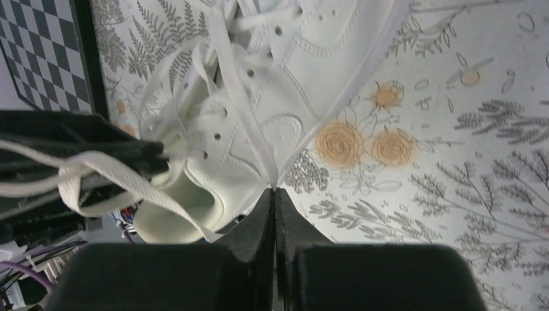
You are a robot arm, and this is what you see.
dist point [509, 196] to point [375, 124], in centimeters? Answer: 9.4cm
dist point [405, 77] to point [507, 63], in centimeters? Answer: 5.2cm
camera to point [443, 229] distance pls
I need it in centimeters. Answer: 20.5cm
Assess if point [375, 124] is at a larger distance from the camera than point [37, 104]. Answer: no
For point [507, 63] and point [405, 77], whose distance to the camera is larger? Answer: point [405, 77]
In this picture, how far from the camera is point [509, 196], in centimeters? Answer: 17.5cm
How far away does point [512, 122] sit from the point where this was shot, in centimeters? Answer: 16.0cm
